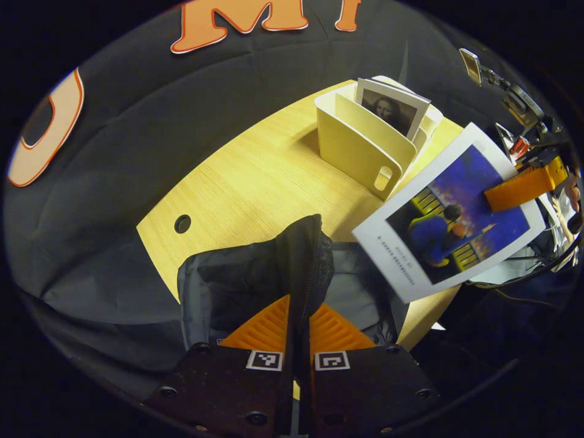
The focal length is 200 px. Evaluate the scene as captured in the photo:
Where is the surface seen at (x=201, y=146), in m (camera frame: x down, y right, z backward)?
(-0.236, -0.259, -0.479)

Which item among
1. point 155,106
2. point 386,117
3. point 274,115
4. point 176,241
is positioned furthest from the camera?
point 274,115

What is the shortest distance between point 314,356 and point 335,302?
0.293 m

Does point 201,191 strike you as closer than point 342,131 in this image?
No

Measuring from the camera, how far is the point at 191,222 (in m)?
0.466

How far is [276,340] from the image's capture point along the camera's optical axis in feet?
0.269

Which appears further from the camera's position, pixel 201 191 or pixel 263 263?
pixel 201 191

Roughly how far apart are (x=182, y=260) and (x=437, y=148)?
872 mm

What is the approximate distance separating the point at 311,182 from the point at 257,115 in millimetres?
331

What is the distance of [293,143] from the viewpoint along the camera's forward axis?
539mm

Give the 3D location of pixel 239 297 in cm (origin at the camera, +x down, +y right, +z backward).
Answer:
(16.4, -9.8, -32.5)

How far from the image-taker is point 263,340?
8.2cm

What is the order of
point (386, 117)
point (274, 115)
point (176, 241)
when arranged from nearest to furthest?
point (386, 117), point (176, 241), point (274, 115)

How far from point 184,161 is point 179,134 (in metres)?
0.110

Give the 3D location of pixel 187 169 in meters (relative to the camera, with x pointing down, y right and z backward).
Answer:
(-0.172, -0.314, -0.510)

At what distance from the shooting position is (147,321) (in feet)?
1.627

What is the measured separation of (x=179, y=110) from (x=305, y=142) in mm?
365

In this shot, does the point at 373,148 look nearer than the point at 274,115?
Yes

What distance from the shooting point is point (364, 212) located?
42.4 centimetres

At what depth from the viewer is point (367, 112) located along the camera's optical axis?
0.338 metres

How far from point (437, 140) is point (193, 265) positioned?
33.66 inches

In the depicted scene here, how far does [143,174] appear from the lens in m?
0.375

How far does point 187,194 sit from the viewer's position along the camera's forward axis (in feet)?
1.661
